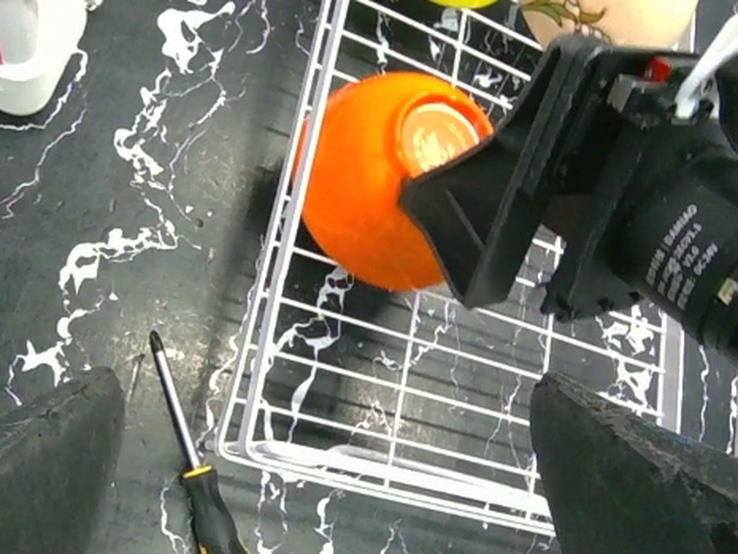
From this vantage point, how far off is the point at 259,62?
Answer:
412 mm
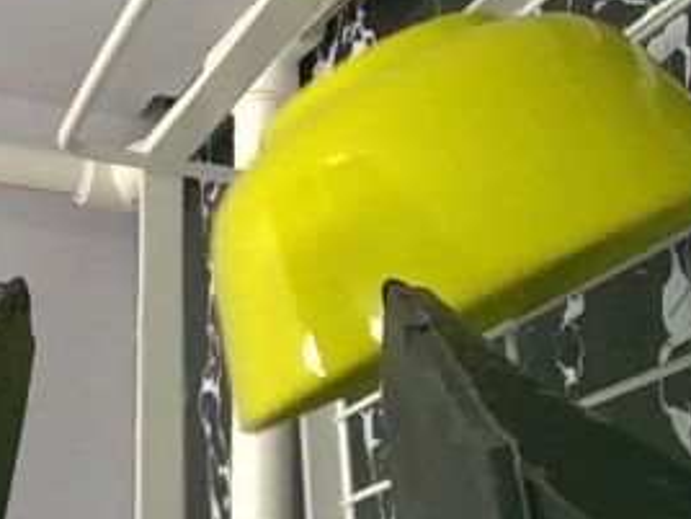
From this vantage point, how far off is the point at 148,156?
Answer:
351 mm
